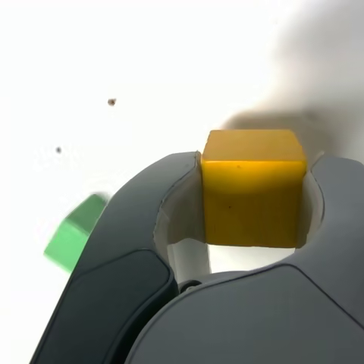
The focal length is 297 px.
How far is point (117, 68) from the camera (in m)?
0.183
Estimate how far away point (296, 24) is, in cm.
15.8
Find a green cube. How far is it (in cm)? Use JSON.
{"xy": [74, 234], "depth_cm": 19.2}
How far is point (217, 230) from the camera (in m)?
0.119
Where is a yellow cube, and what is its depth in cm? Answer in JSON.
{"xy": [253, 186], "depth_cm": 10.9}
